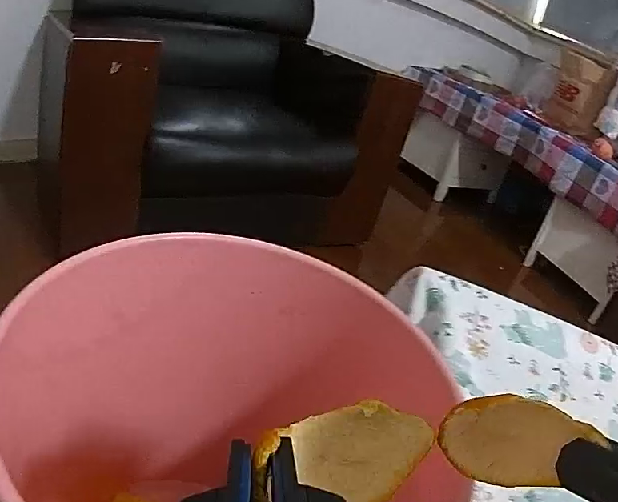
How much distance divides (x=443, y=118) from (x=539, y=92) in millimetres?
492

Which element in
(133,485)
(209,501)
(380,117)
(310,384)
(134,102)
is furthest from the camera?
(380,117)

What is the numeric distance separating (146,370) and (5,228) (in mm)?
1116

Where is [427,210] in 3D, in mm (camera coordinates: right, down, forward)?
(499, -176, 2039)

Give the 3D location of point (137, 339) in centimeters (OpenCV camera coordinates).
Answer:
(-10.3, 5.2, 28.0)

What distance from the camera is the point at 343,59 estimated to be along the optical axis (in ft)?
4.247

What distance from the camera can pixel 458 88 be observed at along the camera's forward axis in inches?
78.27

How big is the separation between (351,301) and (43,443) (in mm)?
190

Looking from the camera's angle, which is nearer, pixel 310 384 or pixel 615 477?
pixel 615 477

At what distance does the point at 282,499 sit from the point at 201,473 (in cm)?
32.4

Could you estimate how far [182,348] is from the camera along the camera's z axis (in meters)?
0.304

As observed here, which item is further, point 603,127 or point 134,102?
point 603,127

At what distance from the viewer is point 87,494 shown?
11.32 inches

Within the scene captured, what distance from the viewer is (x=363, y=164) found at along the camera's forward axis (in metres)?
1.330

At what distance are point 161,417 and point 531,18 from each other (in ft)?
9.466

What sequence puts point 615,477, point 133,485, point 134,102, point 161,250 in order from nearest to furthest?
1. point 615,477
2. point 161,250
3. point 133,485
4. point 134,102

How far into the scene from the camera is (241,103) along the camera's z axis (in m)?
1.318

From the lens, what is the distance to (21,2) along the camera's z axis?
1.240m

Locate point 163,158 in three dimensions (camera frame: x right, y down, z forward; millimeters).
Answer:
(-302, -201, 1005)

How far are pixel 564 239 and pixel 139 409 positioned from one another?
1.785 meters

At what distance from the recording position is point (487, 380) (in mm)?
310

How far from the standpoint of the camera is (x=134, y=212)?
1.054m

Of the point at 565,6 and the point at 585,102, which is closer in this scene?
the point at 585,102
